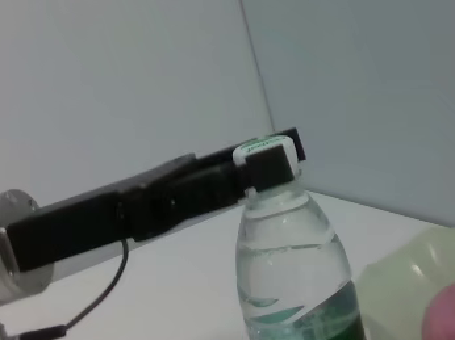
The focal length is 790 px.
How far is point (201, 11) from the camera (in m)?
0.911
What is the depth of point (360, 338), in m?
0.405
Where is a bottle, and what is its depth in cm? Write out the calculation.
Location: (295, 298)
Endpoints: (237, 270), (343, 248)
Size in pixels = √((343 − 237)² + (270 − 248)²) = 108 px
Actual size ≈ 5.6 cm
Depth = focal length × actual size ÷ size in pixels = 790 × 5.6 ÷ 108 = 41.0 cm
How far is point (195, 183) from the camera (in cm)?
39.5
